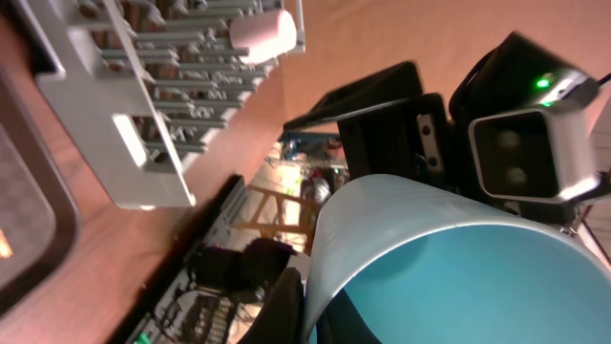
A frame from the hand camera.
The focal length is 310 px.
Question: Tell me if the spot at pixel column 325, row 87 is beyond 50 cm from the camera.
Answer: Yes

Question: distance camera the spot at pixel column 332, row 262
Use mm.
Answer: Maybe 75 mm.

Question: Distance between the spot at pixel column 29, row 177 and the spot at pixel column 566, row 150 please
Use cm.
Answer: Roughly 36.4 cm in a straight line.

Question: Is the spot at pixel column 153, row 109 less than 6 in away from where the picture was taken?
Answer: No

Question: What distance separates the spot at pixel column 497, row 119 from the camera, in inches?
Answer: Looks like 5.8 in.

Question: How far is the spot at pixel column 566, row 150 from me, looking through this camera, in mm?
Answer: The camera is 125 mm from the spot at pixel column 566, row 150.

